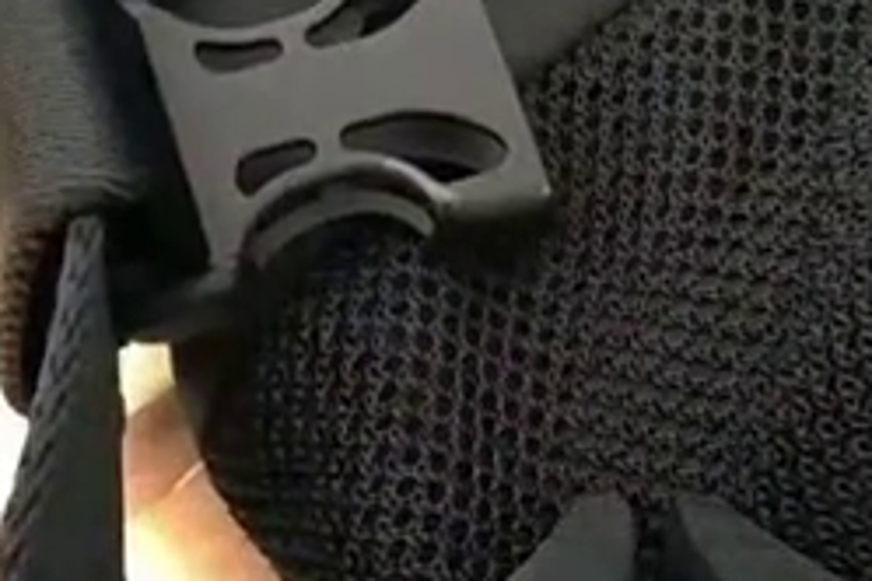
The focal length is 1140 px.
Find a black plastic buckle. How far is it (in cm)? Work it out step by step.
Position in the image: (334, 75)
Endpoints: (178, 144), (502, 56)
Span in pixels = √((502 − 178)² + (144 − 56)²) = 336 px
Physical span ≈ 3.3 cm
Distance = focal length × physical span / span in pixels = 1140 × 3.3 / 336 = 11.2 cm
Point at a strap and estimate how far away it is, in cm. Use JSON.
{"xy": [64, 481], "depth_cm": 8.7}
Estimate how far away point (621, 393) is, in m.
0.11
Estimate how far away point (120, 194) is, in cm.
9.4
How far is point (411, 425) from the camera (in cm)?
11.1
